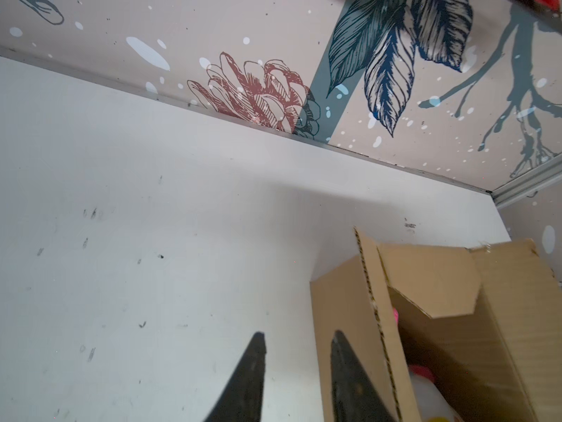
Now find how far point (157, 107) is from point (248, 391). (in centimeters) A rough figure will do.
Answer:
47 centimetres
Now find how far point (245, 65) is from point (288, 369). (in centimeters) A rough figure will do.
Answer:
45 centimetres
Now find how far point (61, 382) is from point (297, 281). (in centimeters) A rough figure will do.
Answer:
27 centimetres
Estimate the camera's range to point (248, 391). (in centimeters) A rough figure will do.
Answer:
7 centimetres
